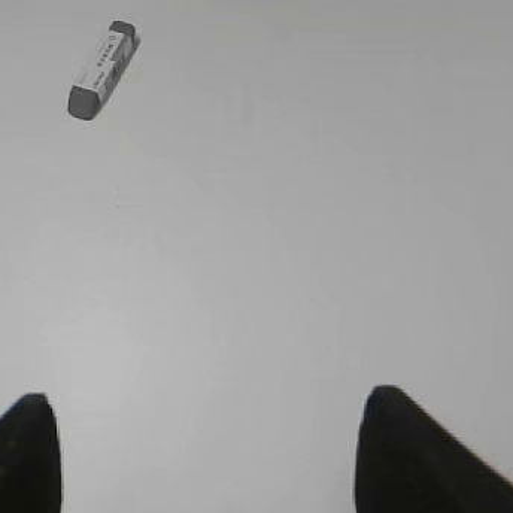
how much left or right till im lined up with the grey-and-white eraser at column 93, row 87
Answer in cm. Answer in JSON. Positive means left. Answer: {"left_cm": 5.8}
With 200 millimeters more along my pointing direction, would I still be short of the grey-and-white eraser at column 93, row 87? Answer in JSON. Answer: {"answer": true}
